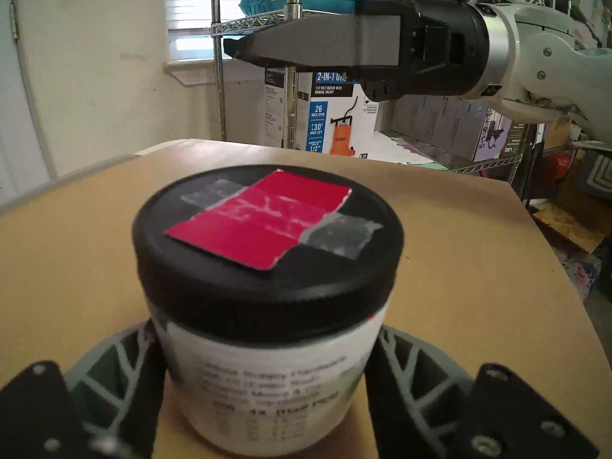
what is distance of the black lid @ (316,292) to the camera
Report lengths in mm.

Roughly 57 millimeters

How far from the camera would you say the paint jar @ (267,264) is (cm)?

Roughly 6.0 centimeters

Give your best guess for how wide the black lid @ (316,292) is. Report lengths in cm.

Roughly 5.9 centimeters

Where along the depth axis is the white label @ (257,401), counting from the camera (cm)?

Roughly 7.2 centimeters

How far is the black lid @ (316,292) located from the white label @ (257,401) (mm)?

Roughly 36 millimeters

